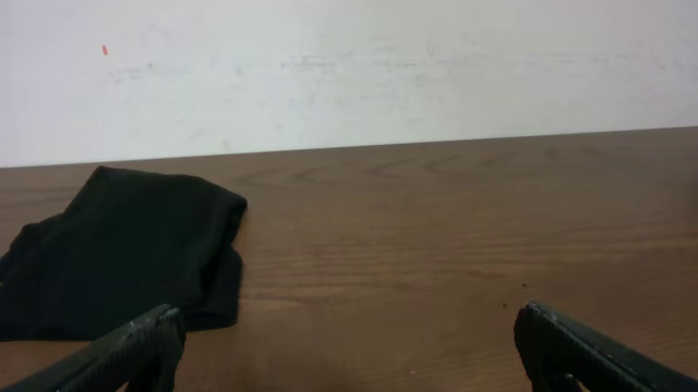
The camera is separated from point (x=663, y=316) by 314 mm.
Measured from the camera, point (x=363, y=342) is 284 mm away.
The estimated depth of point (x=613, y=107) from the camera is 705 mm.
